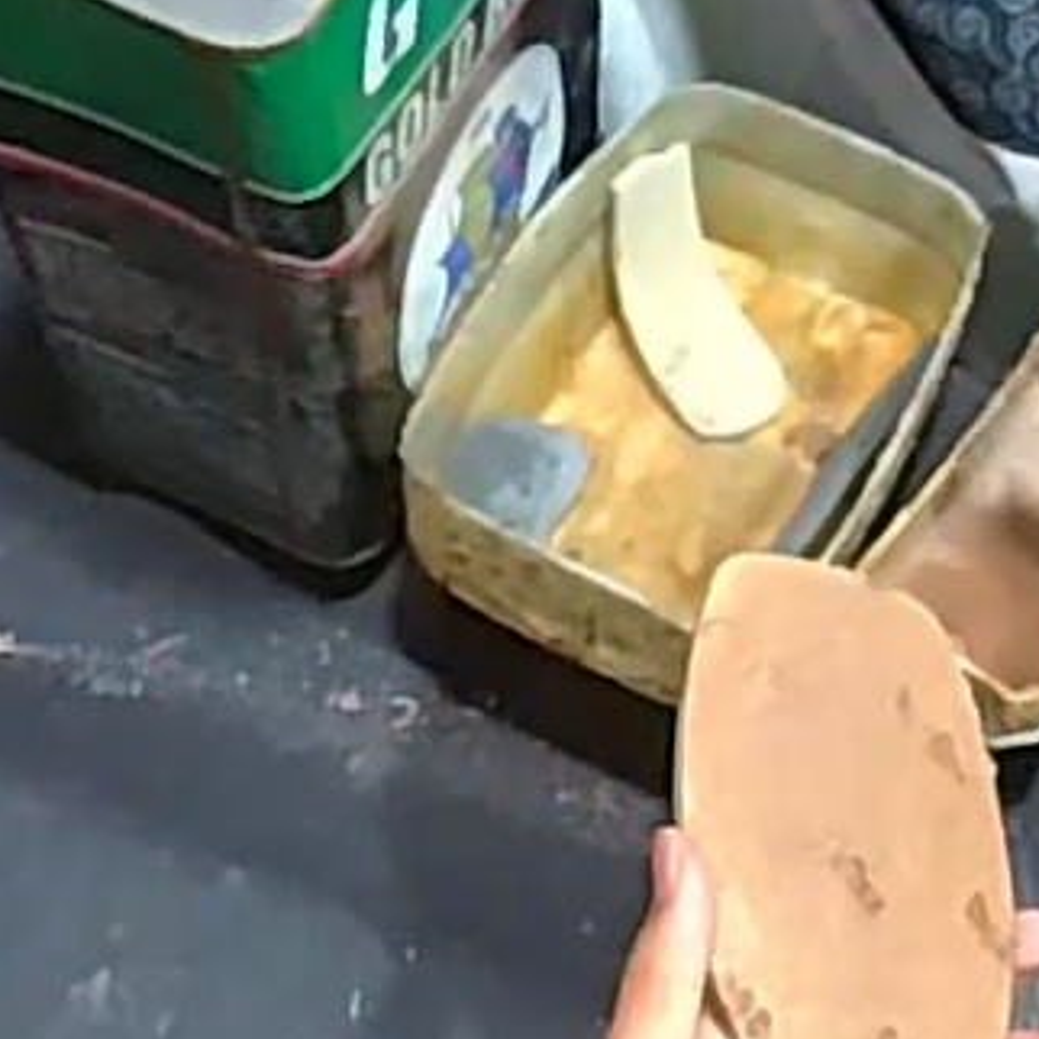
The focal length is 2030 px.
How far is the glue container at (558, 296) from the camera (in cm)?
60.8
